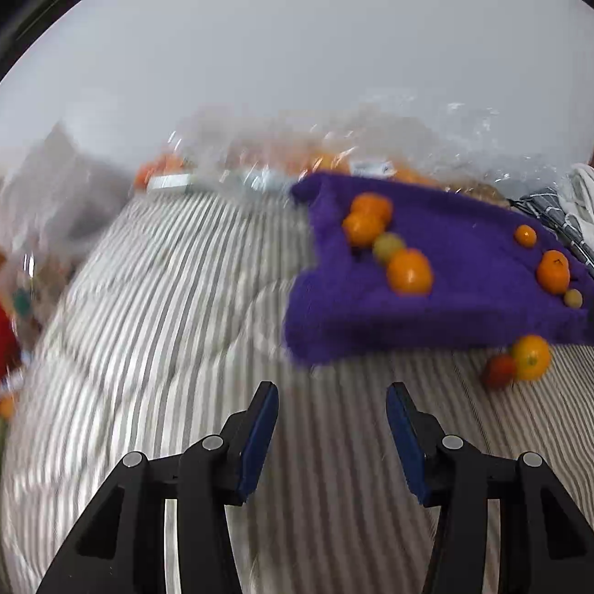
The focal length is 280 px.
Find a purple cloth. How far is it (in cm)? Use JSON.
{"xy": [485, 299], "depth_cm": 15.9}
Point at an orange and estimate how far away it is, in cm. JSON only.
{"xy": [409, 269], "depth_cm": 18.2}
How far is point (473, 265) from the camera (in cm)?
25.1
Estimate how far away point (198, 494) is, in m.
0.053
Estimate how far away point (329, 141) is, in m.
0.326
